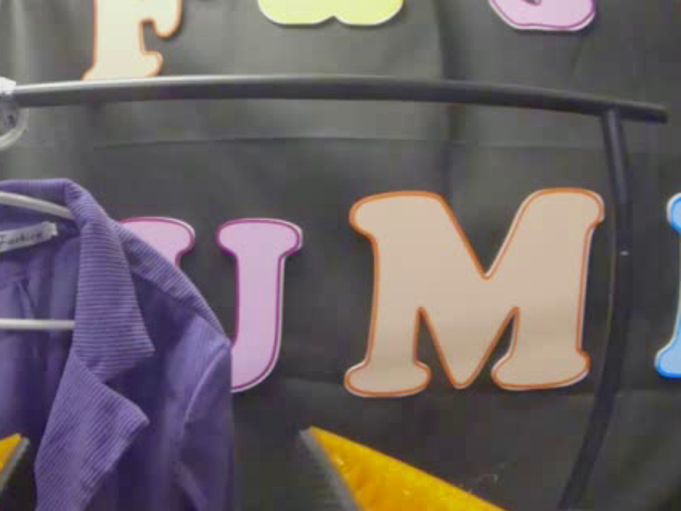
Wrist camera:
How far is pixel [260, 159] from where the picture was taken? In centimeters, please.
71.9 centimeters
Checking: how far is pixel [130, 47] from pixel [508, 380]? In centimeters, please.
86.5 centimeters
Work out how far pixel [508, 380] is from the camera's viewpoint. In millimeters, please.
672 millimeters
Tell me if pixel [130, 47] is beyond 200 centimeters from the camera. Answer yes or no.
no
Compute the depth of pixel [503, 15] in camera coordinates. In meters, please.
0.737 meters
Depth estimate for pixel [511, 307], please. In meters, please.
0.667 meters
